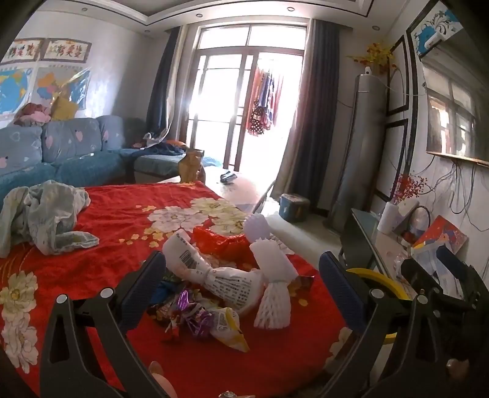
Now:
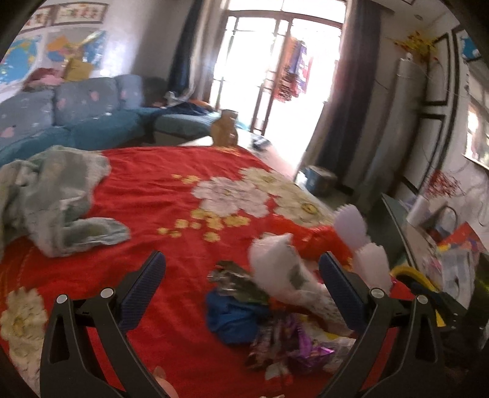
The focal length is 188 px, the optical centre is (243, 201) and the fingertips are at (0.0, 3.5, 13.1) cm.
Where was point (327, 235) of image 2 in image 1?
[242, 240]
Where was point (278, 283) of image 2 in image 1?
[174, 262]
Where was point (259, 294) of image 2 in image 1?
[169, 274]
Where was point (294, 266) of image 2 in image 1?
[186, 251]
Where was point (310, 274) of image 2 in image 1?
[202, 260]
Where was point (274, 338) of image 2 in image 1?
[173, 301]
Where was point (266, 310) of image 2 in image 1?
[174, 285]
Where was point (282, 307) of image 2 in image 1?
[184, 283]
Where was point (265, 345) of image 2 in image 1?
[166, 306]
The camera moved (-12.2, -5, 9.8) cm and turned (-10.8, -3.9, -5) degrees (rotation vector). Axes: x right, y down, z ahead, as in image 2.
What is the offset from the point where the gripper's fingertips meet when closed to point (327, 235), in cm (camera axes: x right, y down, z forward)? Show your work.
In image 1: (242, 240)
Lens distortion: too large to triangulate
Depth ≈ 28.6 cm
Right of the camera ≈ 14.0 cm
Down from the camera ≈ 5.7 cm
Offset = (right, down, depth) - fingertips = (14.0, 5.7, 28.6) - (0.0, 3.5, 13.1) = (14.0, 2.2, 15.5) cm
Between the fingers? no
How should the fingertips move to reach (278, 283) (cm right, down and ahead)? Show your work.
In image 1: (174, 262)
Lens distortion: too large to triangulate
Depth ≈ 17.1 cm
Right of the camera ≈ 3.4 cm
Down from the camera ≈ 8.2 cm
Offset = (right, down, depth) - fingertips = (3.4, 8.2, 17.1) - (0.0, 3.5, 13.1) = (3.4, 4.7, 4.0) cm
Between the fingers? no
